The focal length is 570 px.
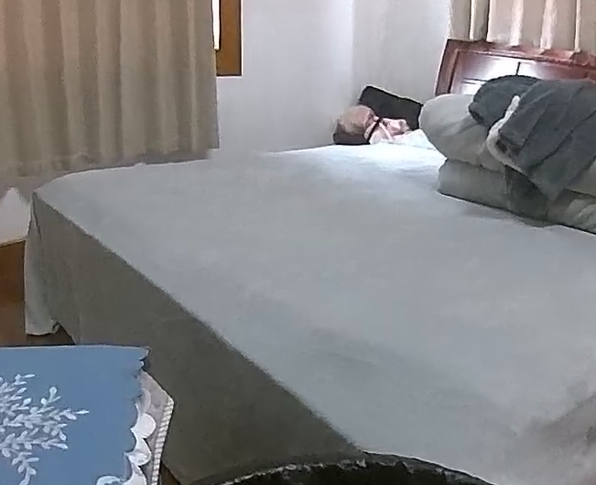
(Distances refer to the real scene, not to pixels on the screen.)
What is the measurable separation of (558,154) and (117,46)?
1.746m

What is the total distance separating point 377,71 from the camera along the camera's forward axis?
3.194 metres

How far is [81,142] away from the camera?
2206 mm

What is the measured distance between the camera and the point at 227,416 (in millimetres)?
798

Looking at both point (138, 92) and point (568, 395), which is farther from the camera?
point (138, 92)

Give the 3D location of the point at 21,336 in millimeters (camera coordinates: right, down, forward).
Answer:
(-949, 291, 1749)

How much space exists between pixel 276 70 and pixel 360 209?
64.20 inches

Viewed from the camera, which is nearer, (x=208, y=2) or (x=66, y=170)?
(x=66, y=170)

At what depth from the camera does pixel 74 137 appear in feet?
7.143

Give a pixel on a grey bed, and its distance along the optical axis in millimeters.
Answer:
(382, 278), 943 millimeters

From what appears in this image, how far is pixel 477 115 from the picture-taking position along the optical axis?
1.534m

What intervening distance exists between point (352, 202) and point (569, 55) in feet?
4.913

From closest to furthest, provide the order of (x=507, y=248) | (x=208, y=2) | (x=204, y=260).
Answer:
1. (x=204, y=260)
2. (x=507, y=248)
3. (x=208, y=2)

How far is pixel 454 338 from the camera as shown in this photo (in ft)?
2.370

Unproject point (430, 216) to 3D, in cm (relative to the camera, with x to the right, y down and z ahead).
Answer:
(33.9, -7.4, 142.0)

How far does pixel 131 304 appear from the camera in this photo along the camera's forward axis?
1.092 m

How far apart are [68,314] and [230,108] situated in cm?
147.1

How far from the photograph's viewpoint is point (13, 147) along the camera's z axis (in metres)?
2.054
